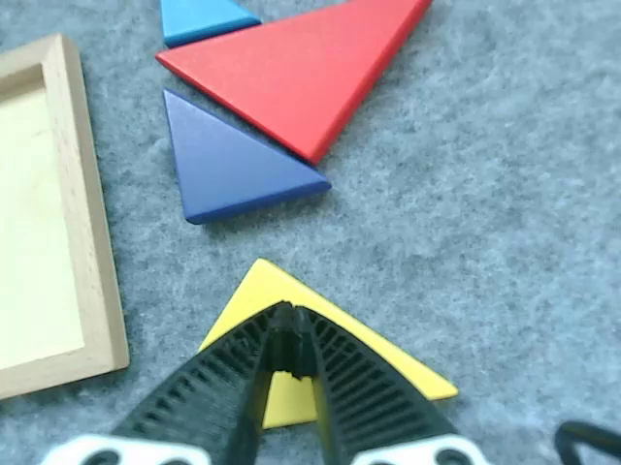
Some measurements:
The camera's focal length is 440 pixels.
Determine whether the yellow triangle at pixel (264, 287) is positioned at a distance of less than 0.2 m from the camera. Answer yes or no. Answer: yes
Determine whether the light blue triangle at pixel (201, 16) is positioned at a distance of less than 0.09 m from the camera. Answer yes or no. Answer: no
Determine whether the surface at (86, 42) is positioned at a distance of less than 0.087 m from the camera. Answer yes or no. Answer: no
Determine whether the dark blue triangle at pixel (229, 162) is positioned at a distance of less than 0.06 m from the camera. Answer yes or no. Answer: no
